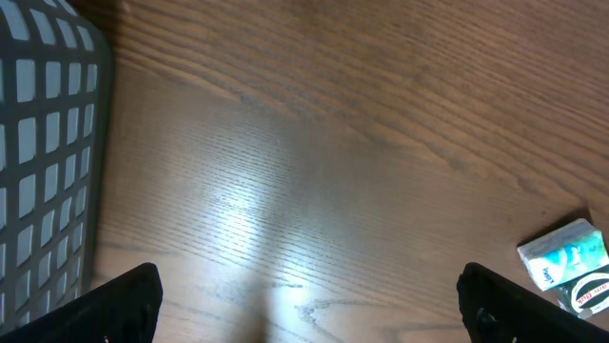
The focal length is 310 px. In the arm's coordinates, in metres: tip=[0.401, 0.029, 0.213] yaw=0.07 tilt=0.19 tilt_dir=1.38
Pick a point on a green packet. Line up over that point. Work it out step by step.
Green packet: at (565, 253)
Where the gripper would land: (294, 147)
Gap right in the image ≈ 0.288 m
Gap up in the image ≈ -0.109 m
Image right, in the arm's axes = (cos(yaw), sin(yaw)) = (cos(0.07), sin(0.07)) = (0.998, 0.070)
Image up, in the arm's axes = (-sin(yaw), cos(yaw)) = (-0.070, 0.998)
Move = gap right × image right + gap up × image up = 0.288 × (0.998, 0.070) + (-0.109) × (-0.070, 0.998) = (0.295, -0.089) m
Target = tip + move = (0.401, 0.029) + (0.295, -0.089) = (0.696, -0.060) m
Length of the move = √(0.295² + (-0.089)²) = 0.308 m
Lined up to begin with (within 0.02 m)? 0.308 ≥ 0.02, so no
